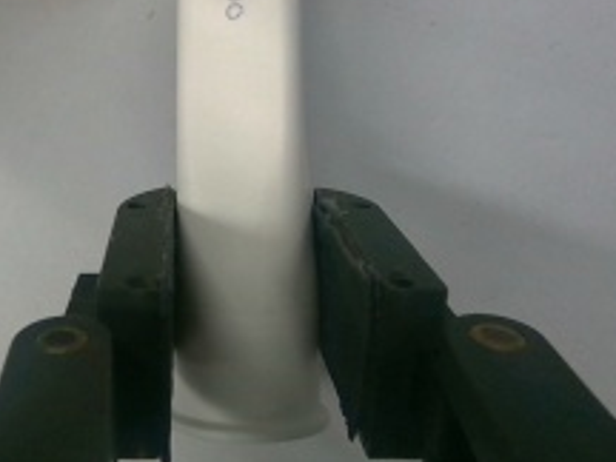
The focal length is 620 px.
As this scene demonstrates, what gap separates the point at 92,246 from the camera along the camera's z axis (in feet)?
0.430

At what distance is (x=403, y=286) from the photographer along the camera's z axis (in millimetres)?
71

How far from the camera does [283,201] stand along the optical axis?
3.24 inches

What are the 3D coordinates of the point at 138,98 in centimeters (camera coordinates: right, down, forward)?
(-3.7, -2.9, 12.9)

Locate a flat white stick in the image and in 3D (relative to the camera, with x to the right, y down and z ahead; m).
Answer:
(240, 78), at (-0.009, -0.020, 0.082)

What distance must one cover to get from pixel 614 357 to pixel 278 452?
0.205 feet

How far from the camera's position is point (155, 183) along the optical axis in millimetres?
129

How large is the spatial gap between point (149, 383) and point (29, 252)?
0.258ft

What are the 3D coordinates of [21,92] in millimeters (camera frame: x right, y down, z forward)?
(-66, -32, 133)

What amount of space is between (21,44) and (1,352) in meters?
0.072

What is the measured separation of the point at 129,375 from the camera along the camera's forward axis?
0.227 ft

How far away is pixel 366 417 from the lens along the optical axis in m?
0.077

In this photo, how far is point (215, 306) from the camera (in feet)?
0.282

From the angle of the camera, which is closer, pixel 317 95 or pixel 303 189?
pixel 303 189

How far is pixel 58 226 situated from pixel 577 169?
104 millimetres

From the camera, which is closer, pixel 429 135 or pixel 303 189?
pixel 303 189

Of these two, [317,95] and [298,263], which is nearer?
[298,263]

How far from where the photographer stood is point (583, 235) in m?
0.118
